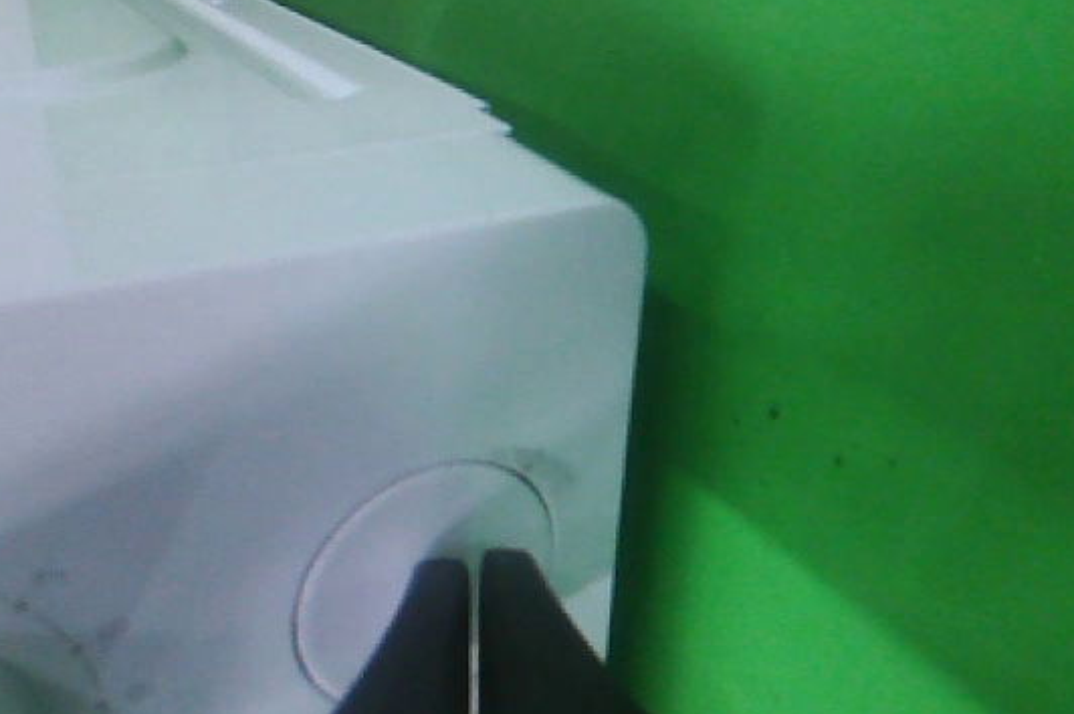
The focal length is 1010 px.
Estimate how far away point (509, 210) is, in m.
0.110
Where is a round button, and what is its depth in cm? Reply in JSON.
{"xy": [459, 509], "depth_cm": 11.8}
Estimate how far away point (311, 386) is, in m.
0.103
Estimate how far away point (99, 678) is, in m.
0.102
